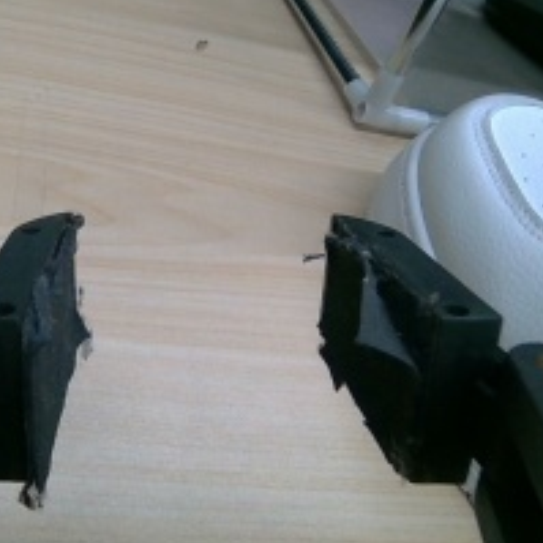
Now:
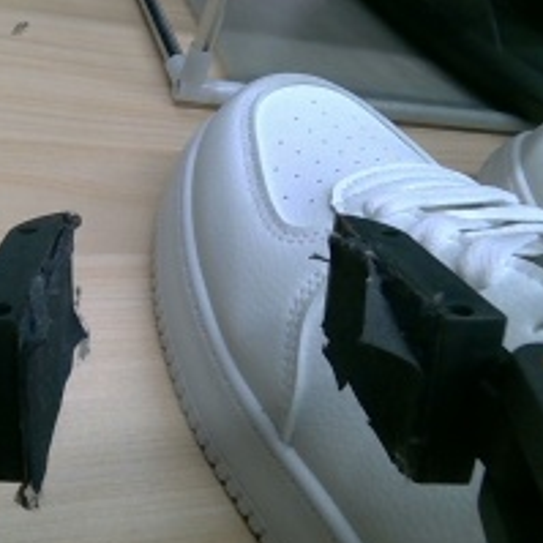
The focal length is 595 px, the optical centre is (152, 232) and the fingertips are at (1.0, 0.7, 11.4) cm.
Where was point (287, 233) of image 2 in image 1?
out of view
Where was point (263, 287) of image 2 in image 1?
[534, 290]
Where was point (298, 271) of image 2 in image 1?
out of view
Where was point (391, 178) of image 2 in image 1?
out of view
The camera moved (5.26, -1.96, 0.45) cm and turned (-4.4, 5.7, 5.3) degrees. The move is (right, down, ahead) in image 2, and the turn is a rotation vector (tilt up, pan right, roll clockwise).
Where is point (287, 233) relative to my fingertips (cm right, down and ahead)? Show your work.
In image 1: out of view, so can't triangulate
Depth ≈ 15.6 cm
Right of the camera = (x - centre x) * depth / focal length = (287 - 152) * 15.6 / 595 = 3.5 cm
Down from the camera = (y - centre y) * depth / focal length = (233 - 232) * 15.6 / 595 = 0.0 cm
Offset = (right, down, depth) - fingertips = (3.5, 0.0, 15.6) - (1.0, 0.7, 11.4) = (2.5, -0.7, 4.2) cm
Would the fingertips close on that exact spot? no
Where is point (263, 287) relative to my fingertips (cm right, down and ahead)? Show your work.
In image 1: (534, 290)
Lens distortion: small
Corrected for the turn = (534, 290) rotated by (4.4, -5.7, -5.3) degrees = (456, 211)
Parallax in x = 456 - 263 = 193 px
Pixels from centre = 456 - 152 = 304 px
Depth = (focal length * move right - pixels from centre * move ahead) / parallax = (595 * 5.26 - 304 * 0.45) / 193 = (3129.7 - 136.8) / 193 = 2992.9 / 193 = 15.5 cm
Right of the camera = (x - centre x) * depth / focal length = (263 - 152) * 15.5 / 595 = 2.9 cm
Down from the camera = (y - centre y) * depth / focal length = (287 - 232) * 15.5 / 595 = 1.4 cm
Offset = (right, down, depth) - fingertips = (2.9, 1.4, 15.5) - (1.0, 0.7, 11.4) = (1.9, 0.7, 4.1) cm
Would the fingertips close on that exact spot? no
